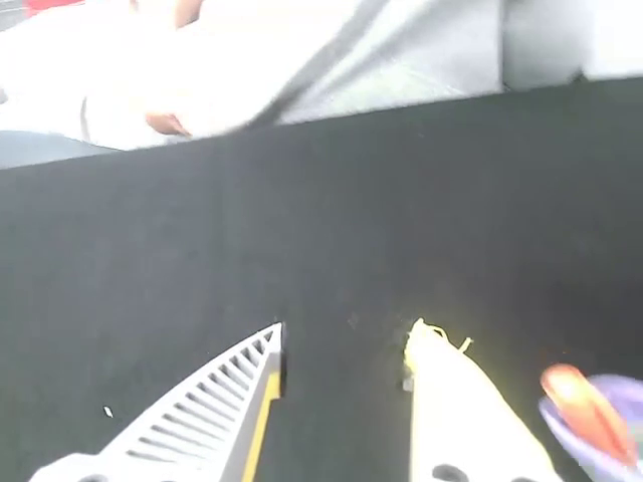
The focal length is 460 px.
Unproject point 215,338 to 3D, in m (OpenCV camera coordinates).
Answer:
(-0.079, 0.083, 0.374)

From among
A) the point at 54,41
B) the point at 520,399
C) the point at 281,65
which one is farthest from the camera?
the point at 54,41

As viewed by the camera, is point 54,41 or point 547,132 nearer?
point 547,132

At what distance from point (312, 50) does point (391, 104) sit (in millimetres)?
99

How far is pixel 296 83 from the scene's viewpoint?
1.562 feet

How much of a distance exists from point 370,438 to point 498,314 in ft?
0.45

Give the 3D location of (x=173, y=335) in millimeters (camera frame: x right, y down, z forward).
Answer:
(-114, 82, 378)

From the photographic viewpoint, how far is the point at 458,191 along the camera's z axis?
0.41 m

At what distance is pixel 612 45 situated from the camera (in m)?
0.48

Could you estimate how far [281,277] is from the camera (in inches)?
15.35

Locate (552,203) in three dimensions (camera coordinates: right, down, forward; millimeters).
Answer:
(205, -29, 392)

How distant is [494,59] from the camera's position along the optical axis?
0.47 meters

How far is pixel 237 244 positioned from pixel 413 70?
0.843 feet

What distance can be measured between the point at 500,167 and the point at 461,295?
128mm

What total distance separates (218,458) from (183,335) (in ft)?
1.05

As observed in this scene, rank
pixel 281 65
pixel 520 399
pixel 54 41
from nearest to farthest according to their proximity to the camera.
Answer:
1. pixel 520 399
2. pixel 281 65
3. pixel 54 41

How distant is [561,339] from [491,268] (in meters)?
0.07

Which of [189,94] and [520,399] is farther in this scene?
[189,94]

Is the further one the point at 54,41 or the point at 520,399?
the point at 54,41

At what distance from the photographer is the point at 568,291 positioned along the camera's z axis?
360mm

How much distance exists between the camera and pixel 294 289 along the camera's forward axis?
1.261ft

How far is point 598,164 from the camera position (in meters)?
0.40

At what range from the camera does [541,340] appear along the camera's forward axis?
34.7 cm
